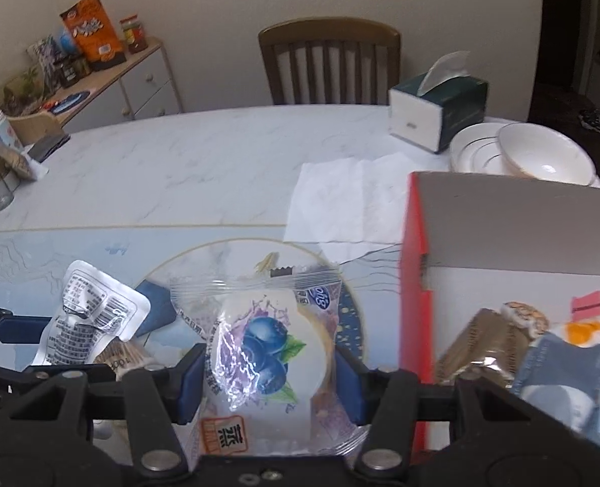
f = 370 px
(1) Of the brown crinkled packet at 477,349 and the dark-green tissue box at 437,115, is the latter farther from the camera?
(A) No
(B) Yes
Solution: (B) Yes
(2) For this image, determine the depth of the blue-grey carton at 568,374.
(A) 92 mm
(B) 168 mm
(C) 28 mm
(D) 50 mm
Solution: (B) 168 mm
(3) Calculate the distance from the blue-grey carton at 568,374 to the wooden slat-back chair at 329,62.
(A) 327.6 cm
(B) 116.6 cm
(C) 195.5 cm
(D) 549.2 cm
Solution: (B) 116.6 cm
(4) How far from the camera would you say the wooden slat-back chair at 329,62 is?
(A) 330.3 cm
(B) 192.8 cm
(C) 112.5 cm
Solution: (C) 112.5 cm
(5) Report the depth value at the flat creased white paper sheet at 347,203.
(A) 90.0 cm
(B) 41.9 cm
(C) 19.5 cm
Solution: (B) 41.9 cm
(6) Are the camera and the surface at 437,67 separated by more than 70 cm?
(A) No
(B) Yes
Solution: (A) No
